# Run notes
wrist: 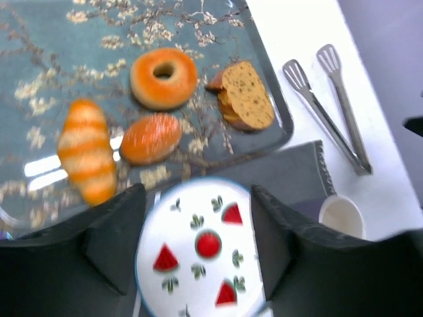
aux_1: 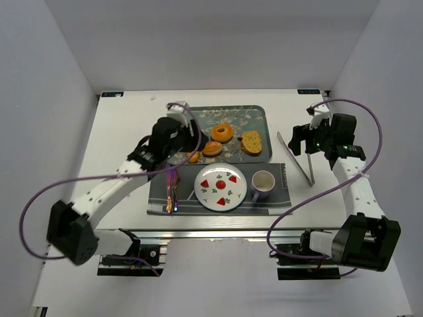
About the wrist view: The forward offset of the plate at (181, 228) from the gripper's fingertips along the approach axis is 69 millimetres.
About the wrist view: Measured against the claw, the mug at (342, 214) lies right.
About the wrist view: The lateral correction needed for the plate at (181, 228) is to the left.
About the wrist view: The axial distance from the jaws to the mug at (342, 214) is 90 millimetres.
